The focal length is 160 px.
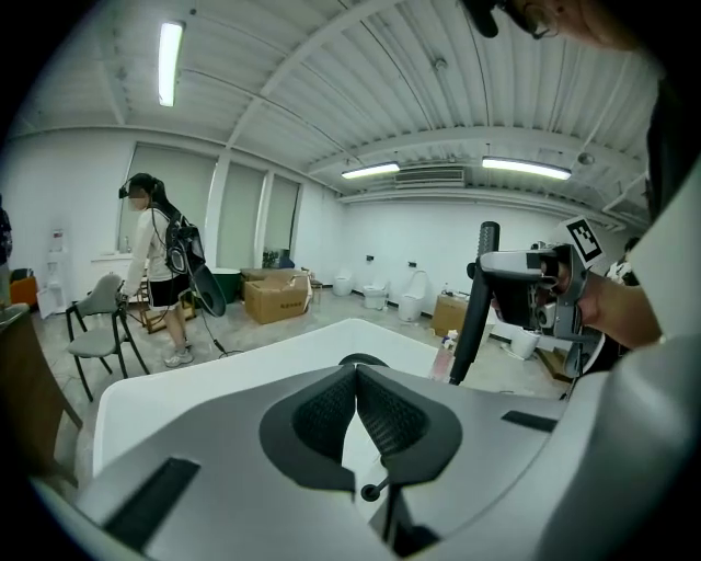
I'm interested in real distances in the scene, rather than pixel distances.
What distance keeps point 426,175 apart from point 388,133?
1.120 metres

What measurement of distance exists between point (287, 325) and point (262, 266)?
190.7cm

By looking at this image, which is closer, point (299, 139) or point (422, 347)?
point (422, 347)

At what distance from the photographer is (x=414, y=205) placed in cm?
359.5

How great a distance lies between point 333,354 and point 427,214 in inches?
141.41

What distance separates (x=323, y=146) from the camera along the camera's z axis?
2.537 metres

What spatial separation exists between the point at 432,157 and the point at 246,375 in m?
3.623

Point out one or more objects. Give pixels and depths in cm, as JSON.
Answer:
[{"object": "cardboard box", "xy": [276, 295], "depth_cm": 218.7}]

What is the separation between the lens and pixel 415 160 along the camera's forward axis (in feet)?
8.407

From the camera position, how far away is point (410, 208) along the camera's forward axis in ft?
12.039

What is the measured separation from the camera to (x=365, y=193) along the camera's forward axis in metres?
3.934

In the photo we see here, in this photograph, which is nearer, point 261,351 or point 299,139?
point 261,351

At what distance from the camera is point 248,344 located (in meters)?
1.612

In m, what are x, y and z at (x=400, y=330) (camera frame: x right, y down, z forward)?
(0.785, 0.825, 2.721)

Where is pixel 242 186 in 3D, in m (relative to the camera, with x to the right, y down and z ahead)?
(-2.299, -1.968, 2.758)

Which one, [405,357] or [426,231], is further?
[426,231]

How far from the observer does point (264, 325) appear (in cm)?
209.0

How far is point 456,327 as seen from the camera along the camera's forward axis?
2.451 m
